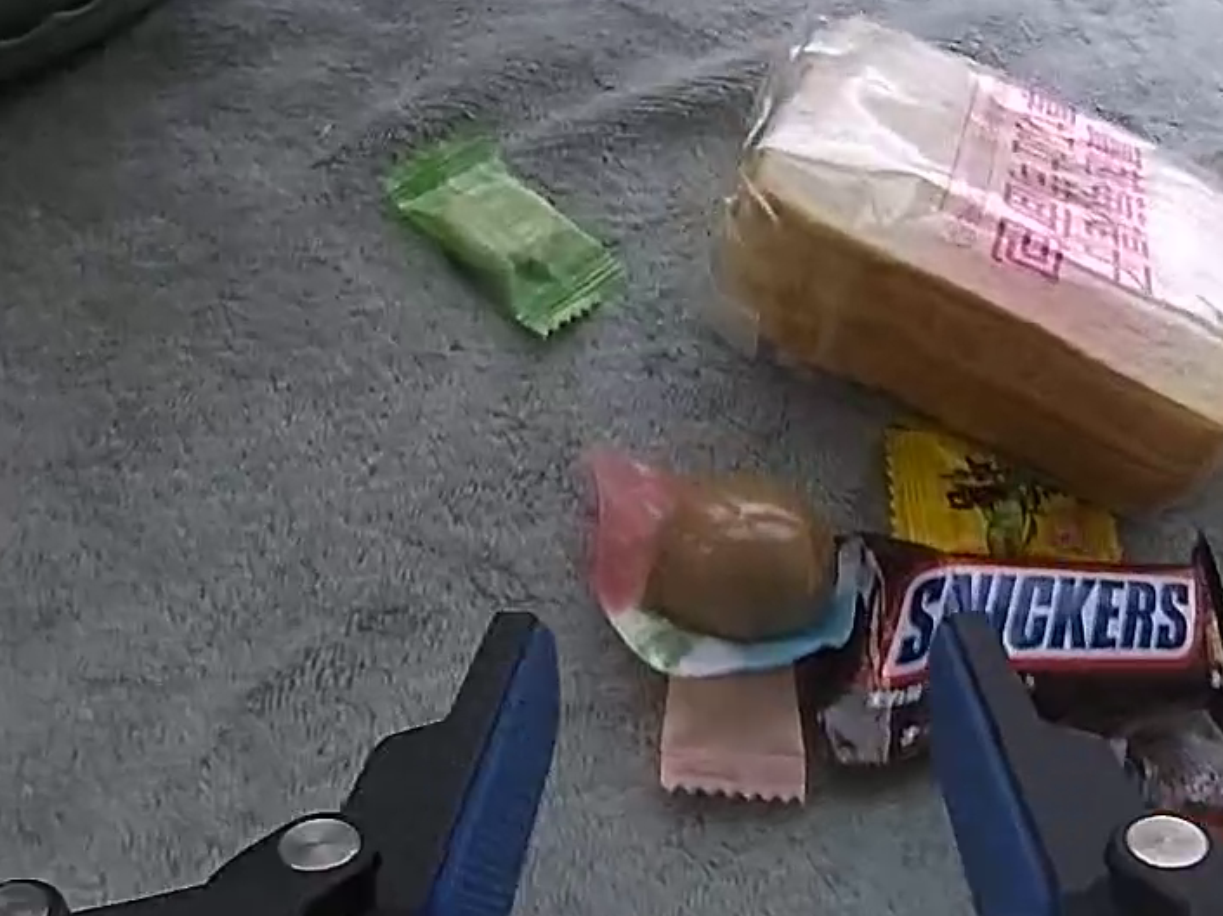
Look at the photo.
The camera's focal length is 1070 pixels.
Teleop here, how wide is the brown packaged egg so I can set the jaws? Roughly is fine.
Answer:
Roughly 3 cm
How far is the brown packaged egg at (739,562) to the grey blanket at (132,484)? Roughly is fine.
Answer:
Roughly 10 cm
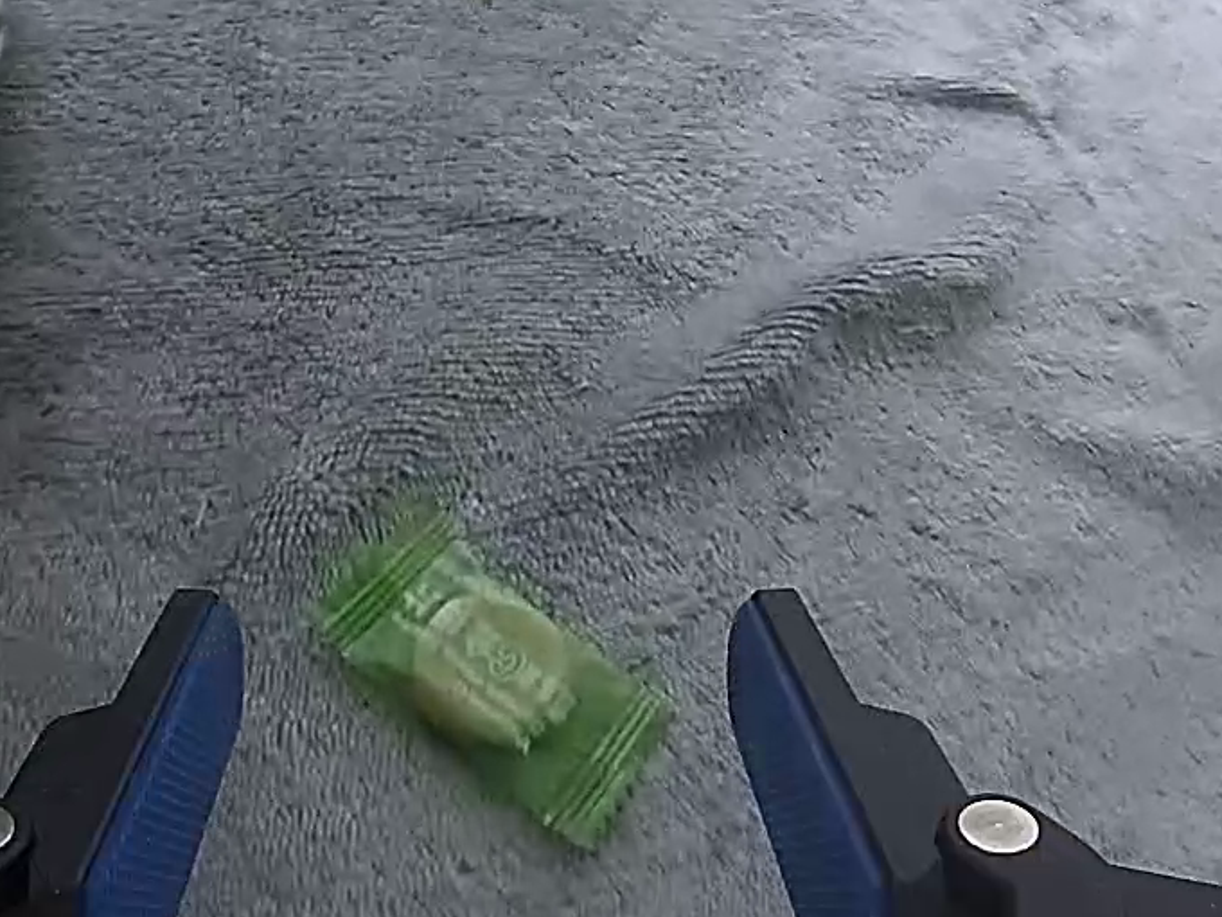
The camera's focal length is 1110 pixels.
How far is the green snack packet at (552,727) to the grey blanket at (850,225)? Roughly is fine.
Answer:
Roughly 12 cm
